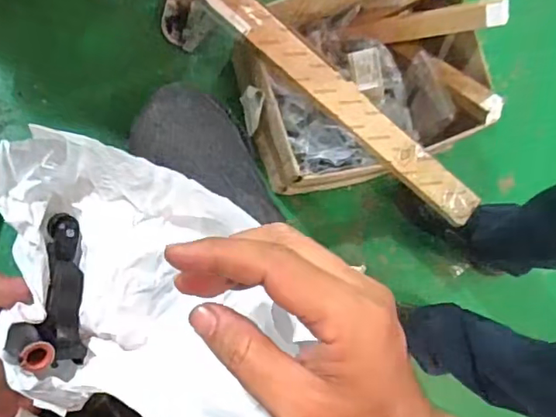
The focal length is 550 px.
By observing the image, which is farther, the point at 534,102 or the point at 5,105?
the point at 534,102

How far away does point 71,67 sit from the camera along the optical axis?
1.173 m

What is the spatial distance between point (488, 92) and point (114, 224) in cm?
89.6

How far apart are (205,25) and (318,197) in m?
0.405

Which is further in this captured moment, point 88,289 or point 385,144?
point 385,144

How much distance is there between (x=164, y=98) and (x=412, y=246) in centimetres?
78.3

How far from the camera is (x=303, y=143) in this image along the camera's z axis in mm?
993

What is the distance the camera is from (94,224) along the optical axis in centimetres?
34.2

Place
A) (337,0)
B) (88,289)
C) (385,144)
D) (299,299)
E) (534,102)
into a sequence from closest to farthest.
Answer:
(299,299) → (88,289) → (385,144) → (337,0) → (534,102)

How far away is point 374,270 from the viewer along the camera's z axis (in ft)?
3.932

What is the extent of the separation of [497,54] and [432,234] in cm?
45.5

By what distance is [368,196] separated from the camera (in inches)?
46.33

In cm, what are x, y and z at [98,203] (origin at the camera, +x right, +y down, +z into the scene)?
(-11.3, -0.3, 34.6)

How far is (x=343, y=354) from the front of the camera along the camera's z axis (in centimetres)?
22.7

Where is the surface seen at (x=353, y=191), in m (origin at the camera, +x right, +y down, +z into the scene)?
(0.157, -0.031, 1.170)

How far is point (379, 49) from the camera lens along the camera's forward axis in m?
1.029

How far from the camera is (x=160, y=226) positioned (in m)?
0.350

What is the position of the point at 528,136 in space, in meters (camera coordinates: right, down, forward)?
(0.573, -0.161, 1.322)

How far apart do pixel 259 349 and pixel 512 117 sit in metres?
1.260

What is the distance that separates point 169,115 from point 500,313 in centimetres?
98.5

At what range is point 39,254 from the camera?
327mm

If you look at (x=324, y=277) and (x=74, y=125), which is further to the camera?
(x=74, y=125)

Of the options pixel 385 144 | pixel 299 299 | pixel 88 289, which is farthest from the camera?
pixel 385 144
